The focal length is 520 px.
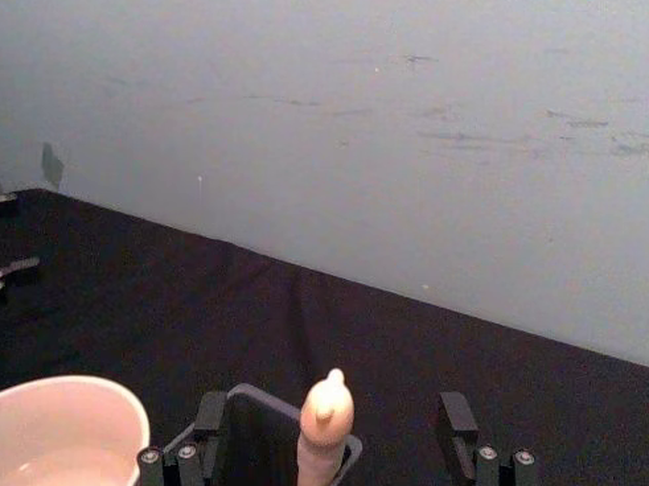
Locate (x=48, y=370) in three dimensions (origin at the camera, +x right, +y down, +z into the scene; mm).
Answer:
(-233, 108, 430)

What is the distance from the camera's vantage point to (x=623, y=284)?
39.4cm

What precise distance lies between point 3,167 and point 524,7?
0.876 meters

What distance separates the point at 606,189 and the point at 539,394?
0.506ft

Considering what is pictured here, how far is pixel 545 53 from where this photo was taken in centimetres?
35.9

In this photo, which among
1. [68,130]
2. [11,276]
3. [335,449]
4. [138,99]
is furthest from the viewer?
[68,130]

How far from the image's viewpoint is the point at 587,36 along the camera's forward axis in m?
0.341

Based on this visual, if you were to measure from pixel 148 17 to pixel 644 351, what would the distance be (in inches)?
22.13

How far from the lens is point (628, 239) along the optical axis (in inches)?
14.93

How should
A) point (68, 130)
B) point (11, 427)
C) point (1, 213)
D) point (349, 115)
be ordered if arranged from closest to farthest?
point (11, 427), point (1, 213), point (349, 115), point (68, 130)

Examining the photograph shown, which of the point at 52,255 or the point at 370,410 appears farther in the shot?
the point at 52,255

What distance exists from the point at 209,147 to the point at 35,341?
0.875ft

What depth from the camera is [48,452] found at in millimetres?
317

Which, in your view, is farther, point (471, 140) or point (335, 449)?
point (471, 140)

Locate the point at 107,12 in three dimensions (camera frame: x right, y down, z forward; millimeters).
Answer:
(-246, -262, 581)

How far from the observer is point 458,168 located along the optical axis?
0.430 m

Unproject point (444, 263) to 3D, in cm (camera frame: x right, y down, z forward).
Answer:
(10.8, 1.8, 47.3)

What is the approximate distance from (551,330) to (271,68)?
34.3 cm

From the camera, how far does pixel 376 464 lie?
1.098 feet

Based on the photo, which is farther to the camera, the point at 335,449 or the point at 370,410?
the point at 370,410

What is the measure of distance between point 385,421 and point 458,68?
0.873 feet

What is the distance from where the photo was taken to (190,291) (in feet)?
1.732

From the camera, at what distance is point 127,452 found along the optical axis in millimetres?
304
